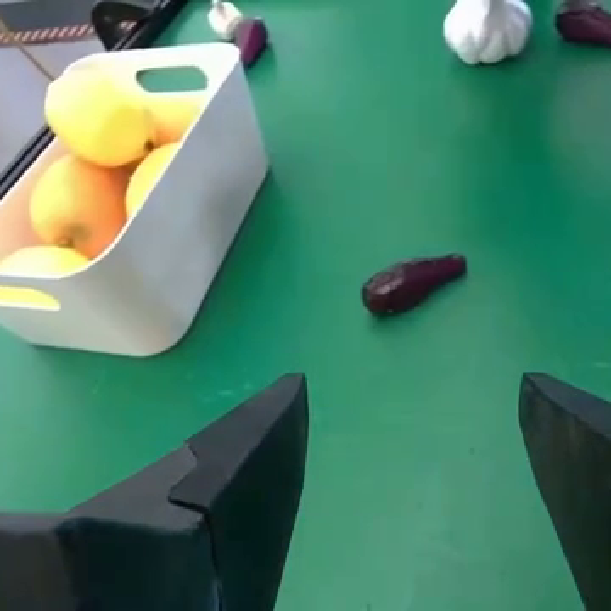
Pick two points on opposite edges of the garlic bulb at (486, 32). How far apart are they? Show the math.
Physical size ~ 6.2 cm
Edges: (443, 32), (528, 32)
Size in the image = 528 - 443 = 85 px
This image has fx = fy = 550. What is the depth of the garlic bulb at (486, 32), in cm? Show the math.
Distance = focal length * physical size / size in the image = 550 * 6.2 / 85 = 40.1 cm
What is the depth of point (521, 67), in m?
0.406
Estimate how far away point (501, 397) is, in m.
0.252
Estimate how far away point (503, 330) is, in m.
0.274
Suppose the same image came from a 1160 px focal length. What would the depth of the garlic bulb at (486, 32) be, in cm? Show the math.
Distance = focal length * physical size / size in the image = 1160 * 6.2 / 85 = 84.6 cm
